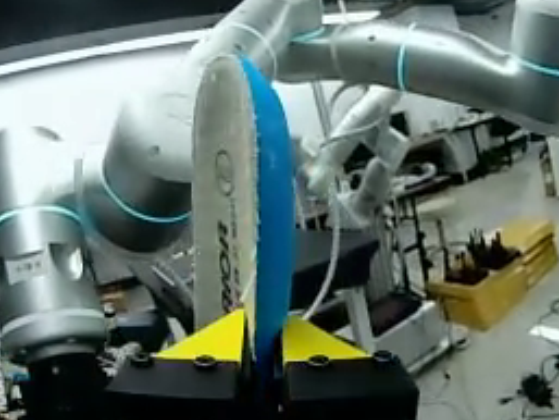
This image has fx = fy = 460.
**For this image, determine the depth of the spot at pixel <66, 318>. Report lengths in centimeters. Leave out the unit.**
32

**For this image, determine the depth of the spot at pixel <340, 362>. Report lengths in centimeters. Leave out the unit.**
9

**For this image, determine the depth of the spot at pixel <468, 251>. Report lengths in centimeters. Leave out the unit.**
231

